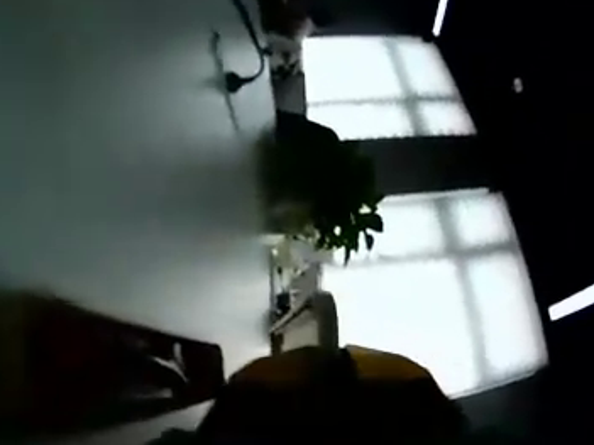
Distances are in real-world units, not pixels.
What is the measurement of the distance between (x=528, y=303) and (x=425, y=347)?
1.079 meters

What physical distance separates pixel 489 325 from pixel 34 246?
124.49 inches

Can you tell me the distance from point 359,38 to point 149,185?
451.6cm

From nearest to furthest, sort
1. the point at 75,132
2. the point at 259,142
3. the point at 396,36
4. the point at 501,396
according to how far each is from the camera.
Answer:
the point at 75,132 → the point at 259,142 → the point at 501,396 → the point at 396,36

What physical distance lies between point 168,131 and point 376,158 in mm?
3102

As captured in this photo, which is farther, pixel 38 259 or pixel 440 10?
pixel 440 10

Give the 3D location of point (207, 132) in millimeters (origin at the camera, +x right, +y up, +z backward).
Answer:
(-108, 104, -403)

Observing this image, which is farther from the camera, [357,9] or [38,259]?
[357,9]

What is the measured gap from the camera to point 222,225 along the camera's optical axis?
455 millimetres

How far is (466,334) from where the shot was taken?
102.60 inches

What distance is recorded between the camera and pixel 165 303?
248 mm

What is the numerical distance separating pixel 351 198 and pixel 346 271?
1871 mm

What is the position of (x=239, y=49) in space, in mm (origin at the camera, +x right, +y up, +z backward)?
(-121, 339, -638)

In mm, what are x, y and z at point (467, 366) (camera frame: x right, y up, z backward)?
(1369, -1225, -2507)

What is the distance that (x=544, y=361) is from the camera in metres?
2.446

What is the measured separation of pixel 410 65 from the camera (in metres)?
3.794

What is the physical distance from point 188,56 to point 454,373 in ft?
9.615

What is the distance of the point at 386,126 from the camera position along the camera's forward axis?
3416 millimetres

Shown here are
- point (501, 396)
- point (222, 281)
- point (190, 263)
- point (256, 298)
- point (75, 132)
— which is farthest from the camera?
point (501, 396)

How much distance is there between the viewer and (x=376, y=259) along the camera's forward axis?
2887 millimetres

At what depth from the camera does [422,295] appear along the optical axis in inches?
108.34

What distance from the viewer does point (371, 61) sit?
3.825 metres

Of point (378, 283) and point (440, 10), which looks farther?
point (440, 10)
